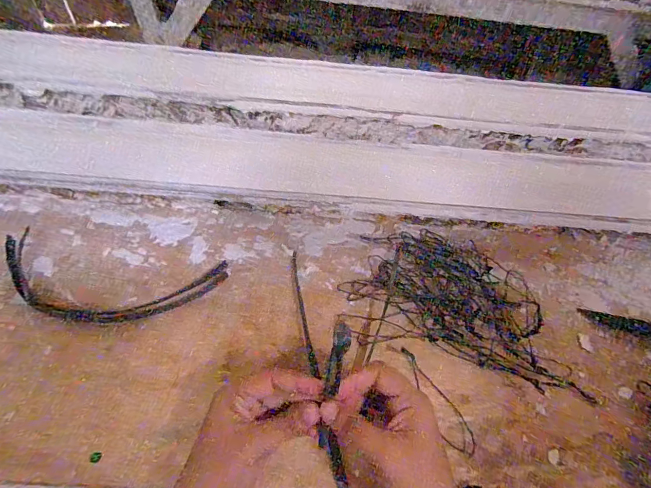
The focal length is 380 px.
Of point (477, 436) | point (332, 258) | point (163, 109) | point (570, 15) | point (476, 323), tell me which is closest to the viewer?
point (477, 436)

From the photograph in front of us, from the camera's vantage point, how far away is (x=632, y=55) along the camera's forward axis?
1179 millimetres

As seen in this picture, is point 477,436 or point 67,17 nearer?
point 477,436

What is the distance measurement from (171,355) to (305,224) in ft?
0.679

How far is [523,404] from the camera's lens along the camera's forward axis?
14.37 inches

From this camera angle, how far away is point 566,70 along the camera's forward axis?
1295 mm

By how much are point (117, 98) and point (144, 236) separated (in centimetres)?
25.5

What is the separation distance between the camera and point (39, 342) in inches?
15.67

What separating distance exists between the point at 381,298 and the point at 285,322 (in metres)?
0.109

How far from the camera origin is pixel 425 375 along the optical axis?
1.246ft

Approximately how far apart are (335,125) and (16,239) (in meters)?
0.422

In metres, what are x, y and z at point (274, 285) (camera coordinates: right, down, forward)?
(-0.056, 0.045, 0.438)

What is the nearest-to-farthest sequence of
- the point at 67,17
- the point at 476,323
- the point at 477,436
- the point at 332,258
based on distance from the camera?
the point at 477,436, the point at 476,323, the point at 332,258, the point at 67,17

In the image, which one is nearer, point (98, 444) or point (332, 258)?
point (98, 444)

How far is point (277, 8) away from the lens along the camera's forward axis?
51.03 inches

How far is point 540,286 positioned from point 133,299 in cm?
46.1

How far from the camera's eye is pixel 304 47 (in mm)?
1375

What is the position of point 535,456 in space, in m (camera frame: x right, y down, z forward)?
(0.190, 0.191, 0.342)

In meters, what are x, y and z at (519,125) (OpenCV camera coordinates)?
(0.305, -0.186, 0.563)

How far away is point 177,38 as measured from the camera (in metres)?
1.377

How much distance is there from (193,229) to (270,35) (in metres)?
1.149

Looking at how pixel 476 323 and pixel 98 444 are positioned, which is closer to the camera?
pixel 98 444

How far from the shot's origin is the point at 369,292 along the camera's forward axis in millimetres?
434
